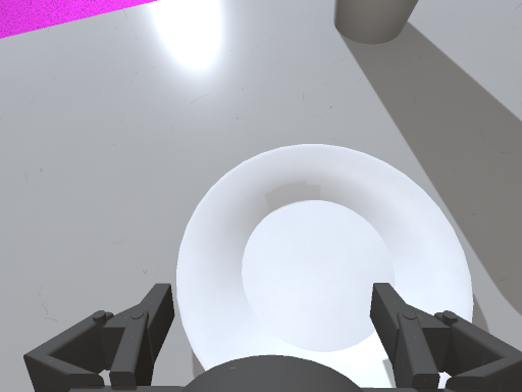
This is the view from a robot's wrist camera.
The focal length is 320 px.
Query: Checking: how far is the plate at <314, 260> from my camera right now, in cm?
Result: Its depth is about 17.6 cm.
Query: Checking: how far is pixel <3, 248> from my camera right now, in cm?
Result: Its depth is about 18.9 cm.
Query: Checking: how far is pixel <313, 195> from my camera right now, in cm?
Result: Its depth is about 19.4 cm.
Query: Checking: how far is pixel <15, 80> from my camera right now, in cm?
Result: Its depth is about 25.3 cm.
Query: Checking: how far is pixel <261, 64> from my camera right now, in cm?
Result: Its depth is about 25.4 cm.
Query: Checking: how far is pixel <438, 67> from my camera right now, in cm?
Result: Its depth is about 24.8 cm.
